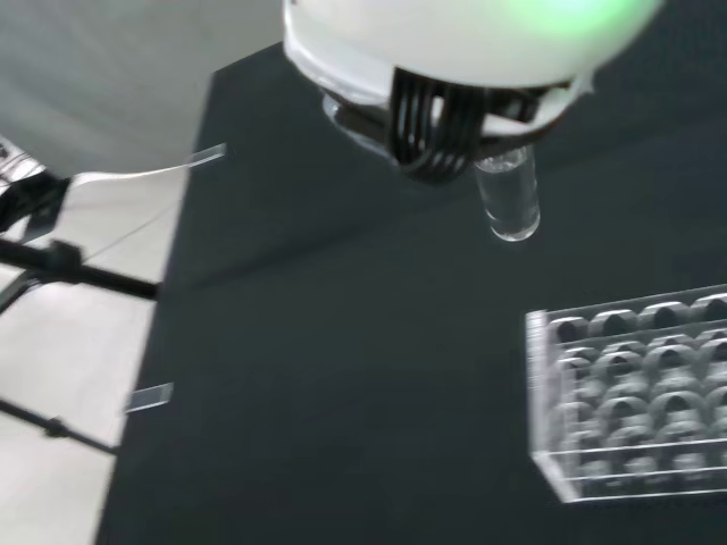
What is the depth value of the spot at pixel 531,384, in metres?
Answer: It's about 0.435 metres away.
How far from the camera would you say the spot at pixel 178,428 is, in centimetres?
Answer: Roughly 54.5 centimetres.
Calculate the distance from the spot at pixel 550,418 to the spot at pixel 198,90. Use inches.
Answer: Looks like 59.6 inches.
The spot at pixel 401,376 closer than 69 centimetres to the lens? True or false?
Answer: true
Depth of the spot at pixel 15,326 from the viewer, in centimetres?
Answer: Estimated at 200.6 centimetres.
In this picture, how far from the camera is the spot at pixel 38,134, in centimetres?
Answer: Estimated at 194.8 centimetres.
